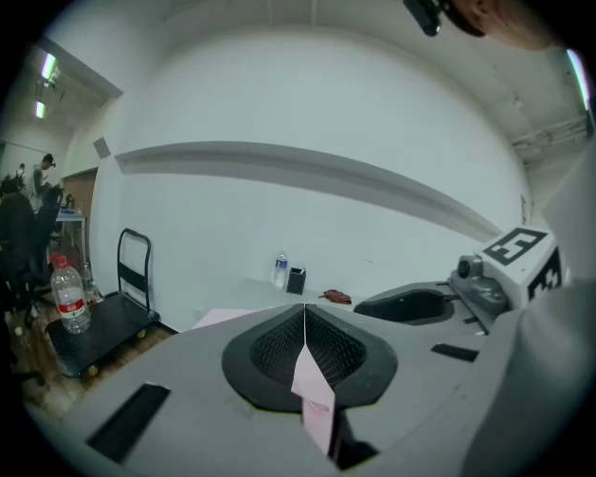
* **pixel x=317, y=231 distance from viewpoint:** 30.8 inches
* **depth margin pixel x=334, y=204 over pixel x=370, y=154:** 6.8 inches
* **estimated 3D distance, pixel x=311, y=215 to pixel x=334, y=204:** 5.7 inches
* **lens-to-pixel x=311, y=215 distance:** 30.6 inches
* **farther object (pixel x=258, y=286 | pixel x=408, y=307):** pixel x=258, y=286
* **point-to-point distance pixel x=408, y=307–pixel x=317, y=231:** 26.2 inches
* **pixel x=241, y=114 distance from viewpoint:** 23.4 inches
